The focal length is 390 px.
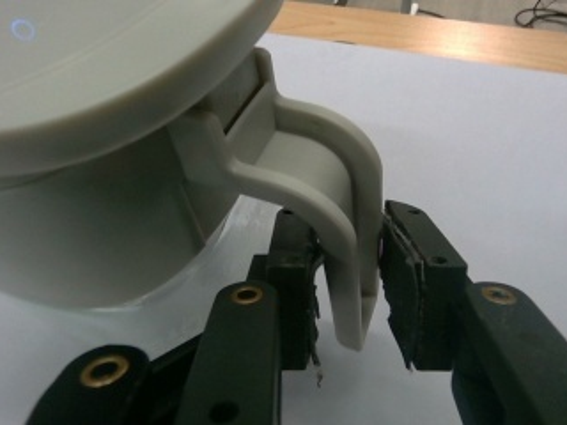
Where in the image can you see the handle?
(351, 213)

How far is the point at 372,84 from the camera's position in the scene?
0.780 ft

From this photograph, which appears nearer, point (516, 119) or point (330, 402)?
point (330, 402)

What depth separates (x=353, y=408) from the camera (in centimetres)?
12.7

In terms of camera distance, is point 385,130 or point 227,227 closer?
point 227,227

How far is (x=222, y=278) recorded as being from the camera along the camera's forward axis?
162 millimetres

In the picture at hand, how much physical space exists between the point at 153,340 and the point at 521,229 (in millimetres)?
160

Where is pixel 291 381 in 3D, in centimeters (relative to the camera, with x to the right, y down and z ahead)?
(0.3, 5.9, 13.4)

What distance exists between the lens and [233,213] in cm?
18.3

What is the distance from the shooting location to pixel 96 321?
15.6cm

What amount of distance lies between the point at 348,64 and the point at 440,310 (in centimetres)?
21.6

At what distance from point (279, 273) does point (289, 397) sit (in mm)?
76

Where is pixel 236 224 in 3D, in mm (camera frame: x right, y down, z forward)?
(-21, 5, 179)

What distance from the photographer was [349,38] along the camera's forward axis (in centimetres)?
31.1

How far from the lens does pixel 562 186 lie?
0.572ft

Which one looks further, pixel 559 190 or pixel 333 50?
pixel 333 50

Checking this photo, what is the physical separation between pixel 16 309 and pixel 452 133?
220 millimetres

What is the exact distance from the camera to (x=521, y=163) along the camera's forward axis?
0.186m
